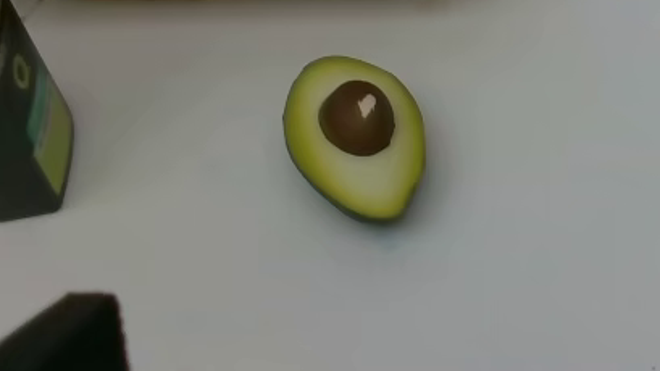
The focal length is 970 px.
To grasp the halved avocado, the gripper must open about 7 centimetres.
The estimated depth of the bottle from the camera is 43 centimetres.
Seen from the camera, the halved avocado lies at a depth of 44 centimetres.
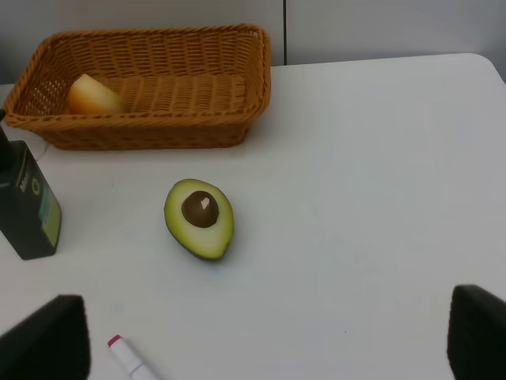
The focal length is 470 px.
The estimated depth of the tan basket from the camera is 66 centimetres.
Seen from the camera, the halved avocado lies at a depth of 44 centimetres.
